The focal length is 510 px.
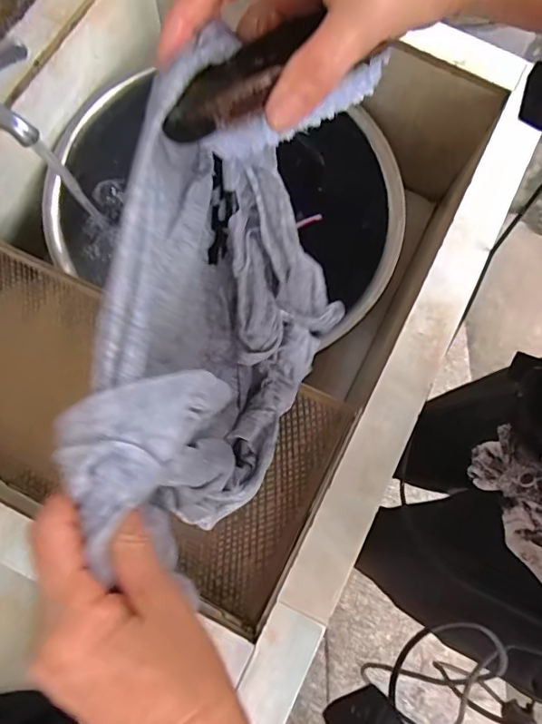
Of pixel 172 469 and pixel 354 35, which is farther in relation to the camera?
pixel 172 469

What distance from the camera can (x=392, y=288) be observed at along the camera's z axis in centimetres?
73.1

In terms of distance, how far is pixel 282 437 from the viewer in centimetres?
47.2

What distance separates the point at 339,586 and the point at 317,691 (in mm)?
901

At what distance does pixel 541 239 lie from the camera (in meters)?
1.389

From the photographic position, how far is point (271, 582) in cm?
43.8

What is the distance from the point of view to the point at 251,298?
0.365 m

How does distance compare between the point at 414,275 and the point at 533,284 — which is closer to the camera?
the point at 414,275

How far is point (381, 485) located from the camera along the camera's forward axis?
16.92 inches

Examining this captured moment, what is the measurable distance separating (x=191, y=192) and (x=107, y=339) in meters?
0.101

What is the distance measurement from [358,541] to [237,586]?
0.368ft

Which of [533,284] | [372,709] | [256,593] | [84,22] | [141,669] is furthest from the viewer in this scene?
[533,284]

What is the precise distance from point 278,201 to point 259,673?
0.349m

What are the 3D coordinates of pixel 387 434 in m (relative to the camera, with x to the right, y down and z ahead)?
(0.101, 0.062, 0.442)

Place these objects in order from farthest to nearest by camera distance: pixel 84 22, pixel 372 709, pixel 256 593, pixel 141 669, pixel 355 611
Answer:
pixel 355 611 > pixel 84 22 > pixel 256 593 > pixel 372 709 > pixel 141 669

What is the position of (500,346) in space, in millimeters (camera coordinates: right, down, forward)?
(594, -41, 1319)

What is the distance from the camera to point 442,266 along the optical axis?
0.490 meters

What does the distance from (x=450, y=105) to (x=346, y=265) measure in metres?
0.216

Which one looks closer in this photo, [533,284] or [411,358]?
[411,358]

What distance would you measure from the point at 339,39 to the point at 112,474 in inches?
8.33

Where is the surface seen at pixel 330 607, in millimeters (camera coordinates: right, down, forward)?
(47, 195, 406)

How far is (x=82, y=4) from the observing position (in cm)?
54.5

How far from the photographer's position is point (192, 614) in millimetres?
224
